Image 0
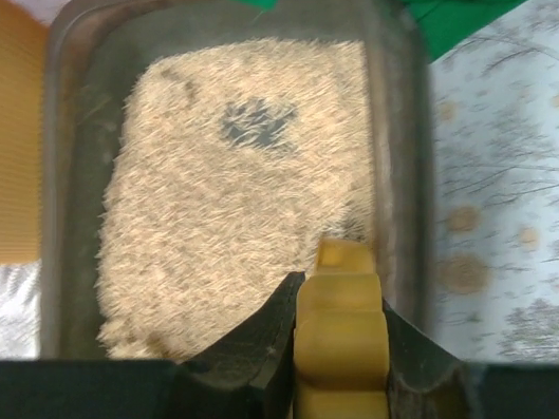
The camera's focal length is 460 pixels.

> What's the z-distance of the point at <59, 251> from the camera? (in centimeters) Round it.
Around 33 cm
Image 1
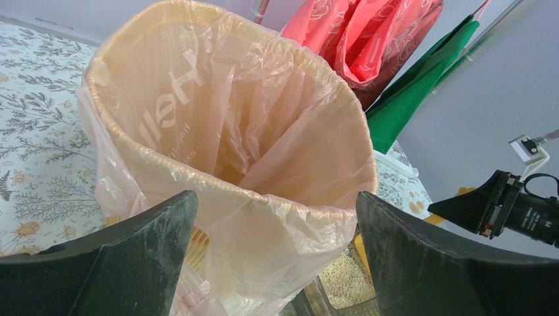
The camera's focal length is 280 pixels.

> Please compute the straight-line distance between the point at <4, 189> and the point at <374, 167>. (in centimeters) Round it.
Around 47 cm
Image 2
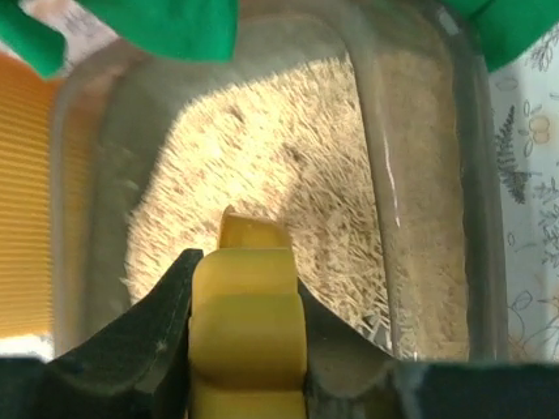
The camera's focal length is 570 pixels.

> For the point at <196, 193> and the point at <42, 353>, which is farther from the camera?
The point at <42, 353>
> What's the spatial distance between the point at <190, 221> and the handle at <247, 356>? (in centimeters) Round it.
Around 30 cm
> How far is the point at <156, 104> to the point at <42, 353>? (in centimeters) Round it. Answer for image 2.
Around 26 cm
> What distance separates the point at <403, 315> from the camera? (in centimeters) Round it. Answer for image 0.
Around 24 cm
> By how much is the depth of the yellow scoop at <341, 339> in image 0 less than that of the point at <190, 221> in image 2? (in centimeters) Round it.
30 cm
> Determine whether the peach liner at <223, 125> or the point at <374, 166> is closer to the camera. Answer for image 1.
The point at <374, 166>
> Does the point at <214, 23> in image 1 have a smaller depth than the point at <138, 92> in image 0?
Yes
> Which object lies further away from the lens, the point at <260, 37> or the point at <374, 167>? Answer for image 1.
The point at <260, 37>
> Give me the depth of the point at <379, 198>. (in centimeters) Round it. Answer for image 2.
Around 21 cm
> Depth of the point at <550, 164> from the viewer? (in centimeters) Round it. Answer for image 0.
Around 30 cm
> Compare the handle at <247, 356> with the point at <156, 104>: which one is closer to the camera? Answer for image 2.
The handle at <247, 356>
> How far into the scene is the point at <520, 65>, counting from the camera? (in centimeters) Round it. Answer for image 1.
Around 78 cm
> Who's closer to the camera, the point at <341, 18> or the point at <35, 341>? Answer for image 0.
The point at <341, 18>
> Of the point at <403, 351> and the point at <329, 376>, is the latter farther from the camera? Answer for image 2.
No
